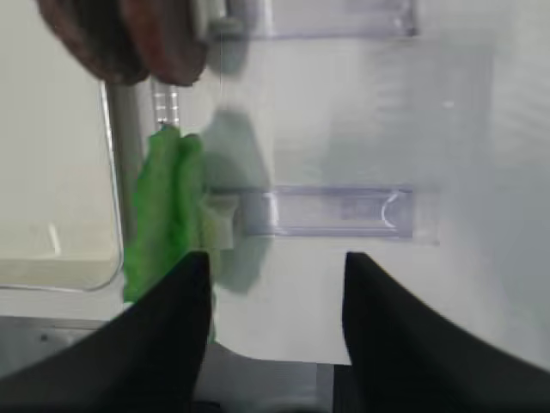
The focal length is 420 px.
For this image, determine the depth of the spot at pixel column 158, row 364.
6.5 centimeters.
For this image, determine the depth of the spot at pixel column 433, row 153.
26.0 centimeters.
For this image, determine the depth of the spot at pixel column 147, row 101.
26.5 centimeters.
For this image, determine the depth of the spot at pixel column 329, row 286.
28.6 centimeters.
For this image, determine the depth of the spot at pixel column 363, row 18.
24.4 centimeters.
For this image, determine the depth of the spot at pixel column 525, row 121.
25.1 centimeters.
